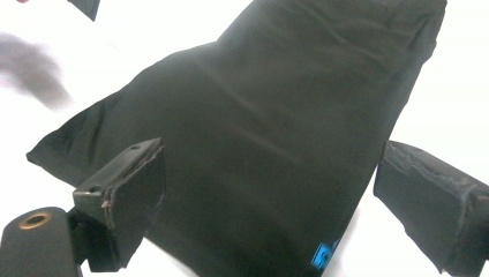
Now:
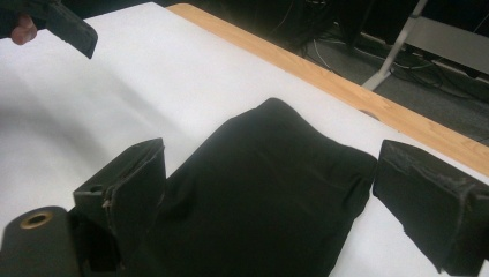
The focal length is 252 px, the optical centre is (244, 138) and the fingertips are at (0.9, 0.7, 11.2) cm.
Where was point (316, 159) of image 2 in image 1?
[373, 12]
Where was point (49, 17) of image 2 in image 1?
out of view
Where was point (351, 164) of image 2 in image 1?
[418, 7]
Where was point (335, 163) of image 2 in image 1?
[396, 11]
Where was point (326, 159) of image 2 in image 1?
[385, 10]
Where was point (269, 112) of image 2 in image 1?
out of view
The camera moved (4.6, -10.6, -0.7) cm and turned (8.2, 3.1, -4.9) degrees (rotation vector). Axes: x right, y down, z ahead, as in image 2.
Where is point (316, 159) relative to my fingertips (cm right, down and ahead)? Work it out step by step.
In image 1: (373, 12)
Lens distortion: small
Without the rotation = (373, 12) rotated by (-8.2, -3.1, 4.9) degrees = (358, 67)
Shift in y = 67 − 159 = -92 px
Pixels from centre = 67 − 138 = -71 px
Depth = (focal length × move down − pixels from centre × move ahead) ÷ shift = (252 × (-10.6) − (-71) × (-0.7)) ÷ (-92) = (-2671.2 − 49.7) ÷ (-92) = -2720.9 ÷ (-92) = 29.6 cm
Right of the camera ≈ 8.6 cm
Down from the camera ≈ 2.6 cm
Offset = (right, down, depth) − fingertips = (8.6, 2.6, 29.6) − (0.9, 0.7, 11.2) = (7.7, 1.9, 18.4) cm
Is that point where the fingertips would close? no
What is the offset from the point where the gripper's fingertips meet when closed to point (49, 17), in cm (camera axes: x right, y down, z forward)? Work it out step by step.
In image 1: out of view, so can't triangulate
Depth ≈ 20.2 cm
Right of the camera ≈ -15.8 cm
Down from the camera ≈ -9.8 cm
Offset = (right, down, depth) − fingertips = (-15.8, -9.8, 20.2) − (0.9, 0.7, 11.2) = (-16.7, -10.5, 9.0) cm
Is that point where the fingertips would close? no
